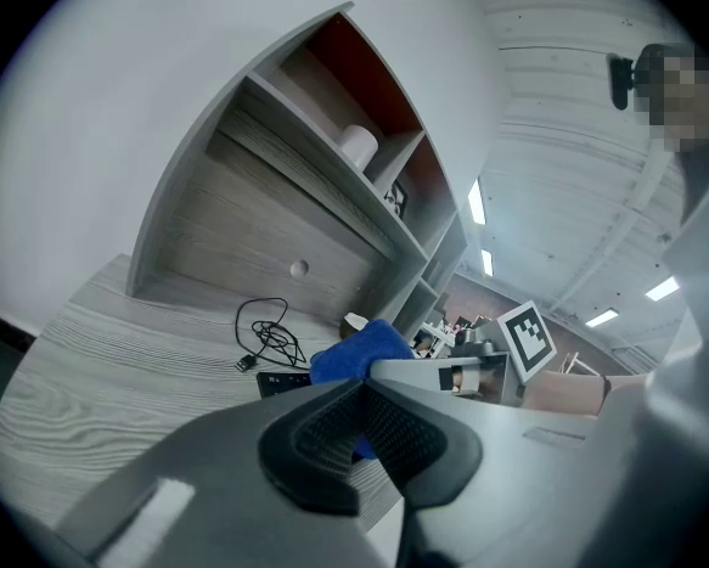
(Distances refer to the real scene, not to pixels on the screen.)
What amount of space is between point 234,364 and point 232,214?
0.930 feet

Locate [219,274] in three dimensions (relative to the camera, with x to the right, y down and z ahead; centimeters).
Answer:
(-29.1, -2.3, 34.7)

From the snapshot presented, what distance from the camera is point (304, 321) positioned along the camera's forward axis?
46.7 cm

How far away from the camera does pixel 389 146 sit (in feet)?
1.28

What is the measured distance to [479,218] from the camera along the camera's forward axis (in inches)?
89.64

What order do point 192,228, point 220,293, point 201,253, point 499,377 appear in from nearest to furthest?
point 499,377 → point 192,228 → point 201,253 → point 220,293

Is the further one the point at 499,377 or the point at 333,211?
the point at 333,211

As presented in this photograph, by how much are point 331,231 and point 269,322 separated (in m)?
0.28

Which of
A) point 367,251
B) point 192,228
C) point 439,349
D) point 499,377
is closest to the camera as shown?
point 499,377

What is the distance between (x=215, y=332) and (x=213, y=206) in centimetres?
23.8

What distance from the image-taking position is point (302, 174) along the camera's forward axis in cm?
35.5

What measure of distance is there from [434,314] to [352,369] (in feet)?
9.69

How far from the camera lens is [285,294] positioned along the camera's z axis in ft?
1.55

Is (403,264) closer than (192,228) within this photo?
No

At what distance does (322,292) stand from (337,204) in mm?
255

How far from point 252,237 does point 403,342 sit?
364 millimetres

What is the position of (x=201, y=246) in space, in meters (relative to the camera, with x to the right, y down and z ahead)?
(-0.305, -0.077, 0.303)

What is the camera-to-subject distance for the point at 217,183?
27.6cm

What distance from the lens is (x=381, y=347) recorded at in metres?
0.18

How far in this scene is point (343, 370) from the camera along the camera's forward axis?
0.531 ft

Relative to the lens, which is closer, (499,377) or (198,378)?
(499,377)

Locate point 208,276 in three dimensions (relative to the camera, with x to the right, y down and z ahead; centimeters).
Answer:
(-31.1, -1.7, 33.4)

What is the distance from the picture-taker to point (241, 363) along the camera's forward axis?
0.21m
